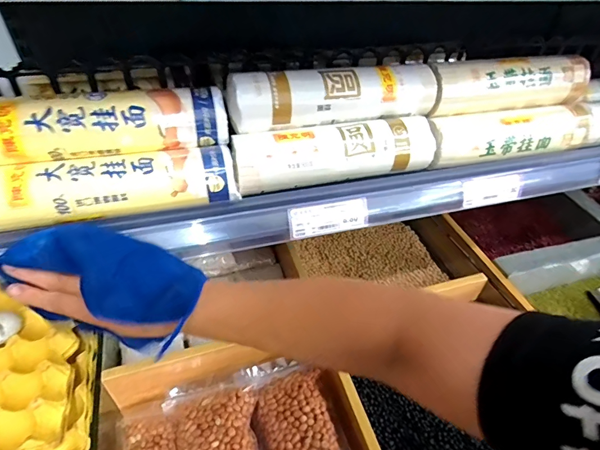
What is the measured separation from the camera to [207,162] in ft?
1.250

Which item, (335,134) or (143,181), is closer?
(143,181)

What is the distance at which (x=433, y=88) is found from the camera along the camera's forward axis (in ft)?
1.494

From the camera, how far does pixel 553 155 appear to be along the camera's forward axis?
20.58 inches

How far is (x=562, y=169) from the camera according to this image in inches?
21.46

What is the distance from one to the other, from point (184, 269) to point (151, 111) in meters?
0.162

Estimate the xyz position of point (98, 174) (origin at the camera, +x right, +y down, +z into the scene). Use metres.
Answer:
(-0.192, -0.048, 0.356)

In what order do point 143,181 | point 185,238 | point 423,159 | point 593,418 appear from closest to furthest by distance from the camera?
point 593,418 < point 143,181 < point 185,238 < point 423,159

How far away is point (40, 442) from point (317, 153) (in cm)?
48.4

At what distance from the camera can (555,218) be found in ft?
3.001

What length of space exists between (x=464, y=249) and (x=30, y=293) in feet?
2.428

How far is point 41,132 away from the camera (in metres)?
0.346

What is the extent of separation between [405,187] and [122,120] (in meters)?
0.328

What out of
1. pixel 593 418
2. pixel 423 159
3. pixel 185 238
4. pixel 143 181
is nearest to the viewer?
pixel 593 418

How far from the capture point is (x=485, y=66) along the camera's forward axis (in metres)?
0.464

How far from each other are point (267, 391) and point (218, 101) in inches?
16.46

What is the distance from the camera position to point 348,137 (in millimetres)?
424

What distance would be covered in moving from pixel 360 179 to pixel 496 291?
0.425 metres

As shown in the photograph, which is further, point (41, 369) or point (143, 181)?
point (41, 369)

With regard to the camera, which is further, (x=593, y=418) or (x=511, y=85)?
(x=511, y=85)

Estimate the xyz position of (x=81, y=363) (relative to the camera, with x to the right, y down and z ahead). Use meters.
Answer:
(-0.333, 0.211, 0.571)

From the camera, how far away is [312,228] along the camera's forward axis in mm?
440

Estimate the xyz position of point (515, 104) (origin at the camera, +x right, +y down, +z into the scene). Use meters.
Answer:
(0.289, -0.161, 0.502)
